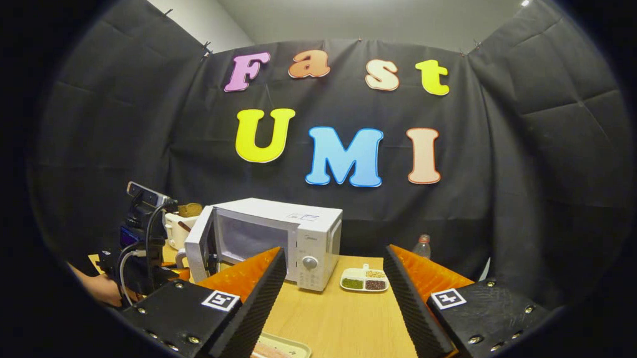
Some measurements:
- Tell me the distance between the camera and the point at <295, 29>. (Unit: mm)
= 1801
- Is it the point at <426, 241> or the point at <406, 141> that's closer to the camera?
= point at <426, 241>
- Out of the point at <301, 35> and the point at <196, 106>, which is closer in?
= point at <196, 106>
